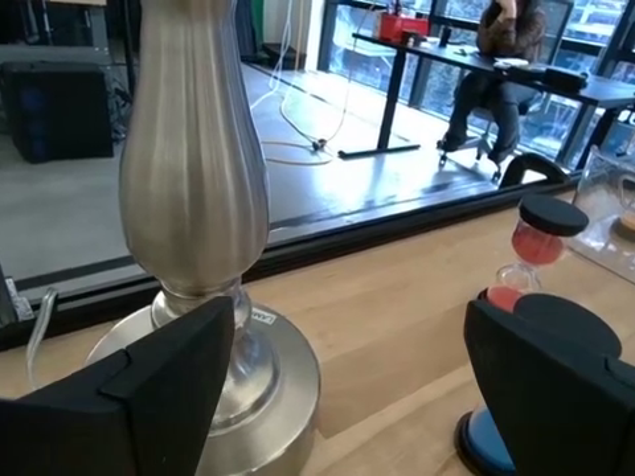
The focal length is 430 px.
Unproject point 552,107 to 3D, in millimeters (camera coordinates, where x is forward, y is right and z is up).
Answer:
(3277, 1783, 989)

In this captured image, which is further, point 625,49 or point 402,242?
point 625,49

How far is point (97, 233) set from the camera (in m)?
1.81

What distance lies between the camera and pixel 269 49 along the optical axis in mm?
5050

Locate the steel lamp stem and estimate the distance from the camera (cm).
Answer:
(192, 159), 14.1 cm

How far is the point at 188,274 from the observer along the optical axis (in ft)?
0.52

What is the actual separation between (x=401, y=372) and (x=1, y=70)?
2.54 m

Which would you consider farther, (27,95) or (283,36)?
(283,36)

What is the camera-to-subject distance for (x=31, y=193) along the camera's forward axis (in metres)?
2.02

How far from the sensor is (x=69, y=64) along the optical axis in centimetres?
228.8

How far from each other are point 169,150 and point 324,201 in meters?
2.26

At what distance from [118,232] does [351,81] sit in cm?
337.3

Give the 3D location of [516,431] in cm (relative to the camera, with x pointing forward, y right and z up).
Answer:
(8.4, 3.9, -3.8)

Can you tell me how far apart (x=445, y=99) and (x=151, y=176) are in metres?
3.93

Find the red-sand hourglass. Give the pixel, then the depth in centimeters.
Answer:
(532,247), 30.7 centimeters

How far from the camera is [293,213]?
7.299ft

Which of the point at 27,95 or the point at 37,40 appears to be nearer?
the point at 27,95

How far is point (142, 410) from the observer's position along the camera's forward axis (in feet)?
0.20

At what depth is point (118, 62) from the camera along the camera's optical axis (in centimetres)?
290.4
